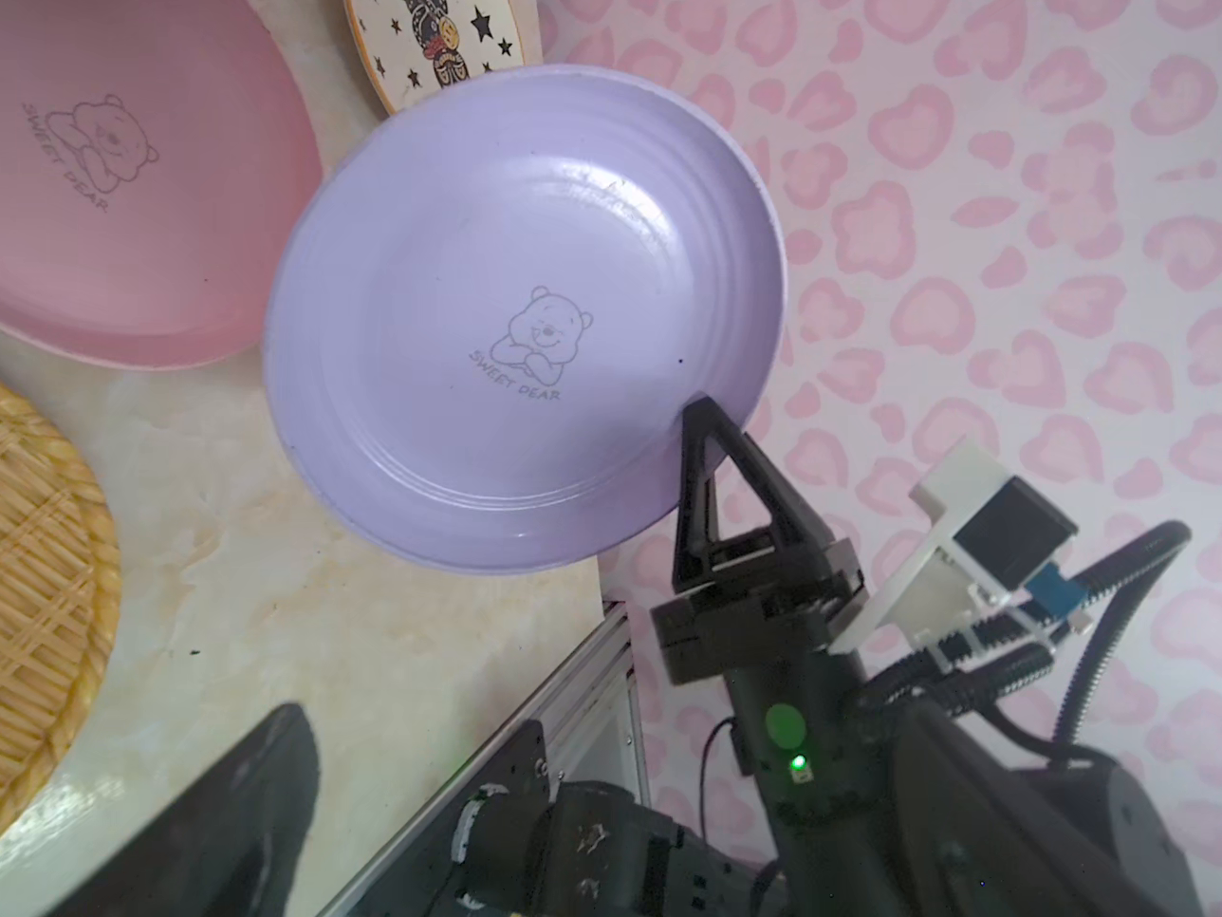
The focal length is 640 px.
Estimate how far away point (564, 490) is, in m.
0.31
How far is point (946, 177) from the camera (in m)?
0.60
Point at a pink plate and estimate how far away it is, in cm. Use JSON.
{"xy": [46, 99], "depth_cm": 26.6}
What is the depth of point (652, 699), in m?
0.76
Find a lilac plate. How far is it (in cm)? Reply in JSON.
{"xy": [532, 276], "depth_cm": 24.6}
